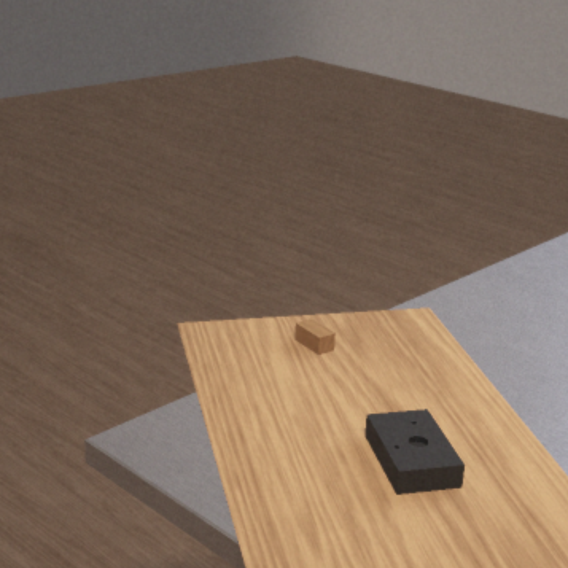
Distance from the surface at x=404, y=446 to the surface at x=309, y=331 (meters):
0.258
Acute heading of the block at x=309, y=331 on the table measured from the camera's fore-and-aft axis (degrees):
36
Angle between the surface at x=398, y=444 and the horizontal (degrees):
0
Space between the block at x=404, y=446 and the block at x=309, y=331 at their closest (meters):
0.177
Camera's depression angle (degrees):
23
